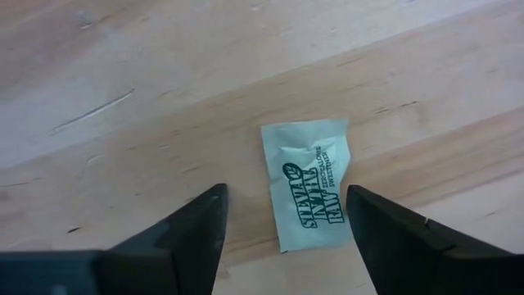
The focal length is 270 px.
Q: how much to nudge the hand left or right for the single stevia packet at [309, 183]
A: 0.8 centimetres right
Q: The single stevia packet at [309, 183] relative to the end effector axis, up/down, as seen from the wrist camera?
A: 0.6 centimetres up
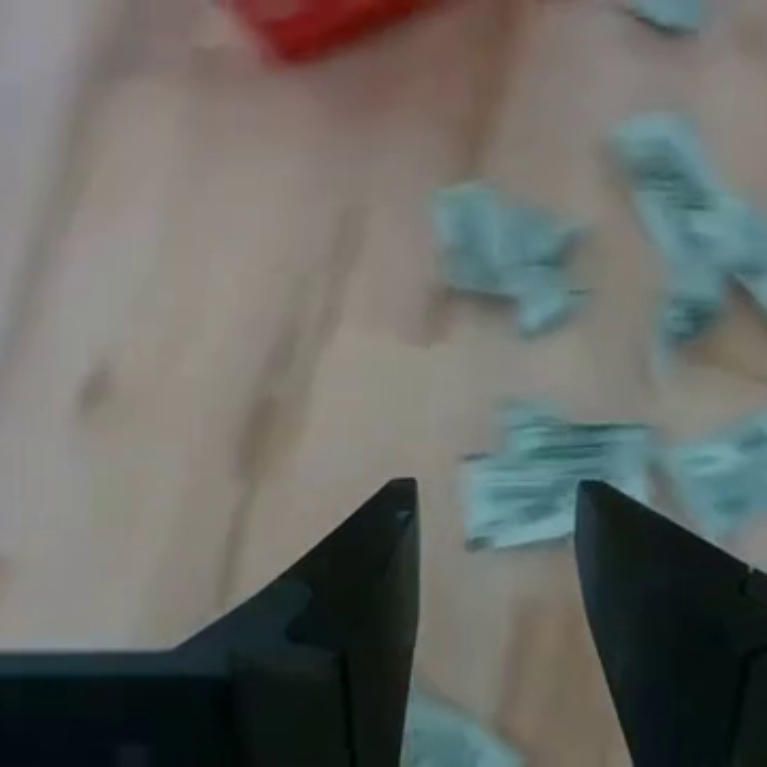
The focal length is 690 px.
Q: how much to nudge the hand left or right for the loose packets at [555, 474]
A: 3.0 centimetres right
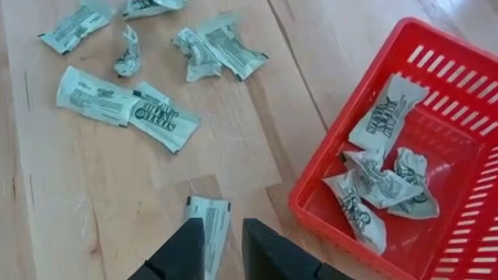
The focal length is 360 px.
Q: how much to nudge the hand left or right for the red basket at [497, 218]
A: 16.2 centimetres right
